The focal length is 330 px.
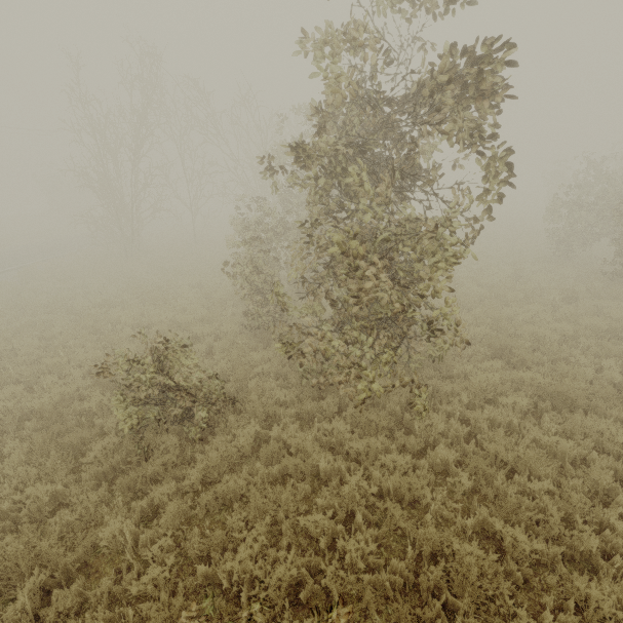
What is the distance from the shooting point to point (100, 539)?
4958mm

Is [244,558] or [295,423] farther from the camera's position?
[295,423]

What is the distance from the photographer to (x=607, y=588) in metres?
3.92

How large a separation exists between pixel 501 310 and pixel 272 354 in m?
8.44

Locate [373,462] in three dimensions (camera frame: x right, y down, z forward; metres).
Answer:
(1.07, 2.61, 5.69)

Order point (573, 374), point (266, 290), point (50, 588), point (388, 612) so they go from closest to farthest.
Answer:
point (388, 612) < point (50, 588) < point (573, 374) < point (266, 290)

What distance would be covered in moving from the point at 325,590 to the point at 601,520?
4089 mm

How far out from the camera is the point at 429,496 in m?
5.16

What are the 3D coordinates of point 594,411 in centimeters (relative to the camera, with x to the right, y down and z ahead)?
(619, 218, 708)

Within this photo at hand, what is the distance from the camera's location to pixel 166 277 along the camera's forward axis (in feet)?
57.0

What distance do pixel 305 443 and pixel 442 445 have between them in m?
2.52

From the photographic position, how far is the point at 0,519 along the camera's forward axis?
5290mm

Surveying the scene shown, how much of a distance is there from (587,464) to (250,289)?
8968mm

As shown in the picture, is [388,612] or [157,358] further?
[157,358]

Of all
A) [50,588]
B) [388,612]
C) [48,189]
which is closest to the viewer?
[388,612]

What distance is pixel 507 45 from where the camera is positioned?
11.6ft

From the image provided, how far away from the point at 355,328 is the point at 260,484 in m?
3.19

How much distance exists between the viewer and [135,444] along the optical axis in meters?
5.82

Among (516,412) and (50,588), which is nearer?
(50,588)

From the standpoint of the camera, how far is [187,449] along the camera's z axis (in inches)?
248

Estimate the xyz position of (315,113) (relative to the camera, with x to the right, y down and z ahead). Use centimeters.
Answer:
(7, -329, 543)

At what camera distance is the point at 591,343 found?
9.31 metres

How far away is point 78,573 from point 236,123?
24.1 metres
